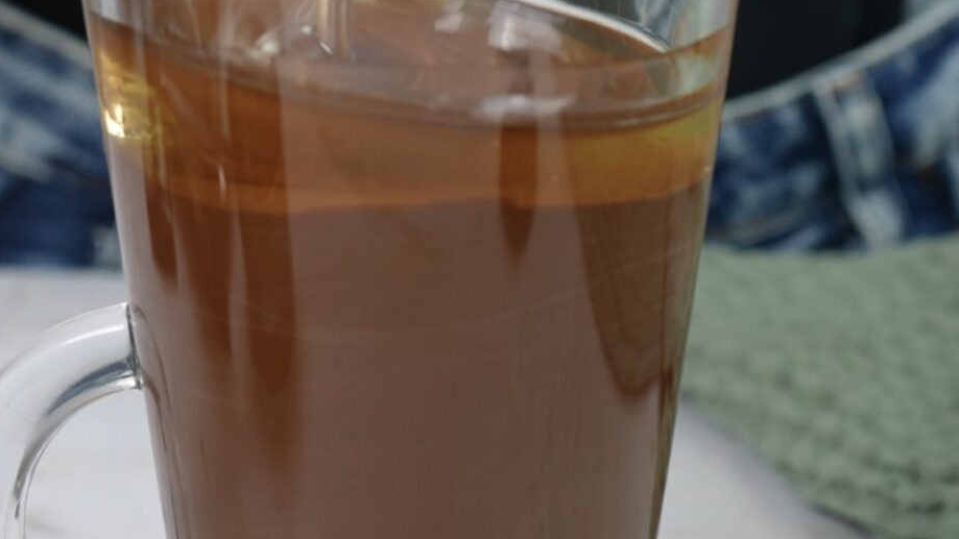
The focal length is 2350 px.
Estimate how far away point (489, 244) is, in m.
0.288
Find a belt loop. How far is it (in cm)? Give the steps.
Pixel: (863, 157)
Edges: (841, 76), (886, 245)
Apparent span = √((886 - 841)² + (245 - 76)²) = 175 px
Real span ≈ 4.8 cm
Depth = focal length × real span / apparent span = 2350 × 4.8 / 175 = 64.5 cm
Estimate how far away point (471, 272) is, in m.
0.289
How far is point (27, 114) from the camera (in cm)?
62.8
